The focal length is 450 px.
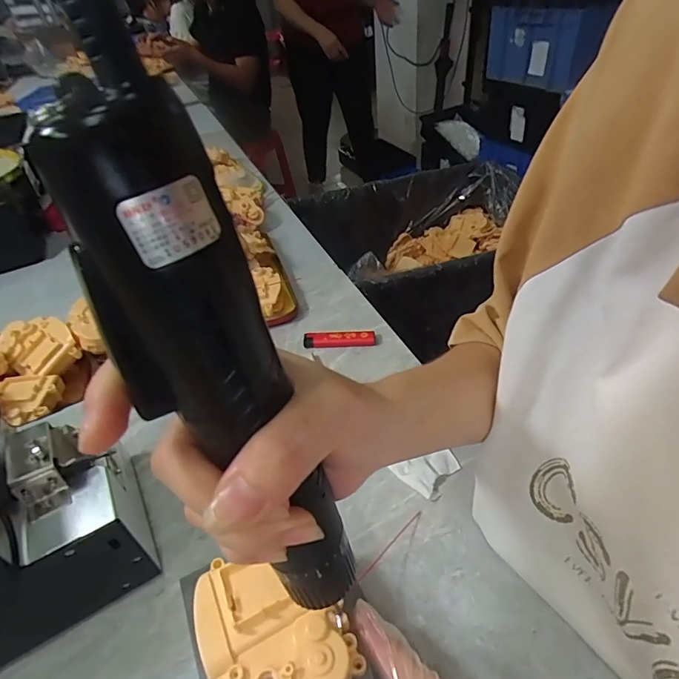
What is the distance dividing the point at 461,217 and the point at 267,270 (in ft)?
2.250

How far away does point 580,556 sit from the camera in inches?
10.32

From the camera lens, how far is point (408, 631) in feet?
0.915

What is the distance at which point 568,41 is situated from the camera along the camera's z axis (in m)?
1.373

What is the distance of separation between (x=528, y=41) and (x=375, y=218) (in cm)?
104.2

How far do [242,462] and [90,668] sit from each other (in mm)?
261

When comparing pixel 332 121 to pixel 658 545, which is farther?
pixel 332 121

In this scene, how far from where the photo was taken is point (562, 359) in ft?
0.800

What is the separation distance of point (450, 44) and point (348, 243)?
2.040 m

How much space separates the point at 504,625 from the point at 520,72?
1.884 meters

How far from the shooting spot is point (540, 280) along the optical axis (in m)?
0.232

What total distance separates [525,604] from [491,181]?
3.040ft

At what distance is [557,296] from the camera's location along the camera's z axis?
0.748 ft

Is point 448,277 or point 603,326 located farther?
point 448,277

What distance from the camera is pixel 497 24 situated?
1.591 metres

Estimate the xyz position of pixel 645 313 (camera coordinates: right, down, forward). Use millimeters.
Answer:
(130, -11, 190)

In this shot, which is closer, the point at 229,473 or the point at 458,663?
the point at 229,473

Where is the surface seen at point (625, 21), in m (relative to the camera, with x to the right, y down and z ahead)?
(0.113, -0.126, 0.177)

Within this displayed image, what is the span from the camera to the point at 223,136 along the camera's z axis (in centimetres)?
117.5

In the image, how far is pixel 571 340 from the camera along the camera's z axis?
0.235 metres

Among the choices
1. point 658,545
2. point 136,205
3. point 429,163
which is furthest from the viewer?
point 429,163

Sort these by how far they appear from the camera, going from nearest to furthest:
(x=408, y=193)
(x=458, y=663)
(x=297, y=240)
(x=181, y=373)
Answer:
(x=181, y=373) < (x=458, y=663) < (x=297, y=240) < (x=408, y=193)

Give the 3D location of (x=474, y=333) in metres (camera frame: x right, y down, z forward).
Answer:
(0.097, -0.004, 0.322)
